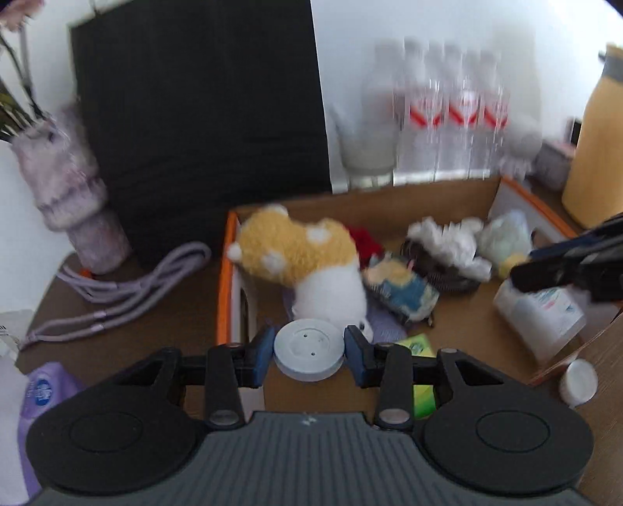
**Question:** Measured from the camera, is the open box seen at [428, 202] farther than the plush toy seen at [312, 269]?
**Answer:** Yes

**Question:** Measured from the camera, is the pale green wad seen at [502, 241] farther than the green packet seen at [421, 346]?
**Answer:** Yes

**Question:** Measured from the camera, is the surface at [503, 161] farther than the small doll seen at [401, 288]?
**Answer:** Yes

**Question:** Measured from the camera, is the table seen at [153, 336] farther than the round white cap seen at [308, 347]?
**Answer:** Yes

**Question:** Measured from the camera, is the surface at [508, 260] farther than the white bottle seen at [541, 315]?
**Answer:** Yes

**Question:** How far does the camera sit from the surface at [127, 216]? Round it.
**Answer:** About 29 cm

